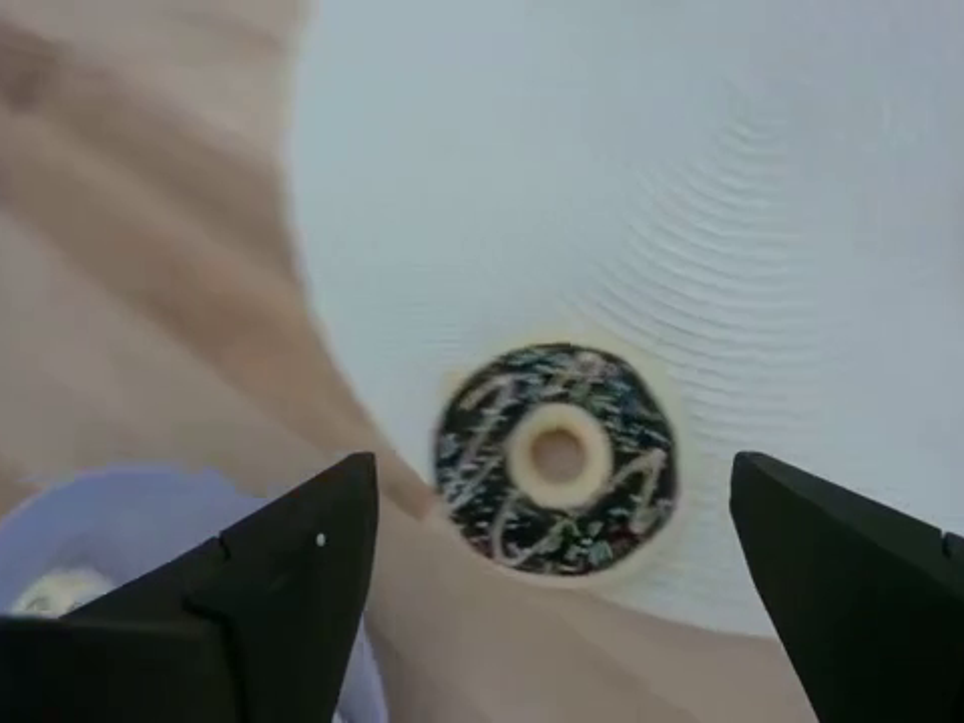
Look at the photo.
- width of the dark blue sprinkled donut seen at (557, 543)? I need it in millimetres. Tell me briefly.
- Maybe 73 mm.
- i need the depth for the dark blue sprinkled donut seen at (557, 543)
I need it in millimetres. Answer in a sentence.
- I'd estimate 194 mm.
